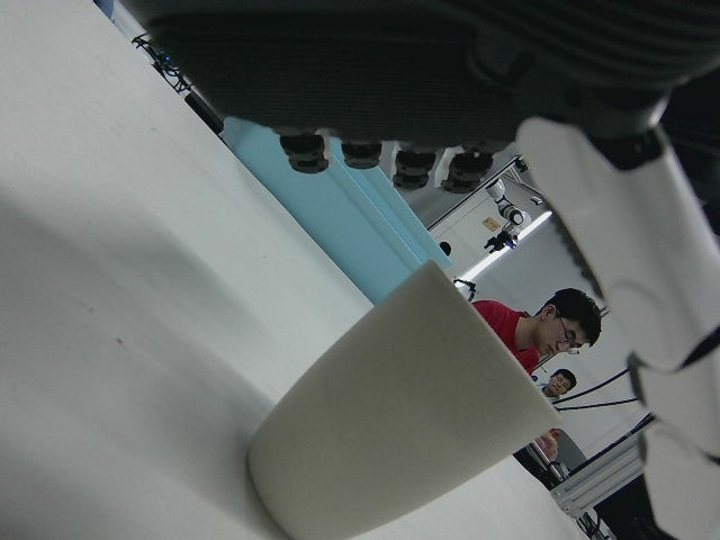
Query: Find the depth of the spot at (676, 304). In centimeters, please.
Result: 7.5
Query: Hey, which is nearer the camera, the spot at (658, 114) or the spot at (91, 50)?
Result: spot at (658, 114)
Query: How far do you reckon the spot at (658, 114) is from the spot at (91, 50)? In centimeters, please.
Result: 43.3
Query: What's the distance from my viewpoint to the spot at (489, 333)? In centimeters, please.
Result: 16.4
